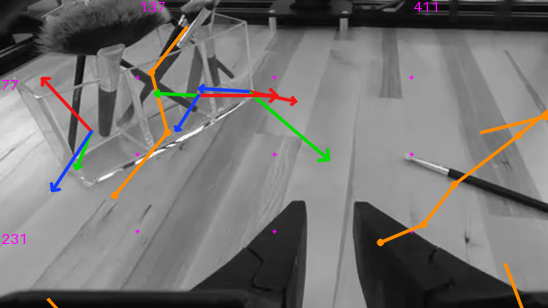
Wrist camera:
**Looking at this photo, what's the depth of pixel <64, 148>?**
294 mm or so.

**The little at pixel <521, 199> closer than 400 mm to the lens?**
yes

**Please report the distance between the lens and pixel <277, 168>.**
Looks like 296 mm.

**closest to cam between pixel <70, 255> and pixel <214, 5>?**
Pixel <70, 255>.

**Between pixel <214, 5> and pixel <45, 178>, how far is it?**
200 mm

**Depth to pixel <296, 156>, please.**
Roughly 306 mm.

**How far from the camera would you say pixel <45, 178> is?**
312 mm, roughly.

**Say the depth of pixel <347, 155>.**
302 mm from the camera.

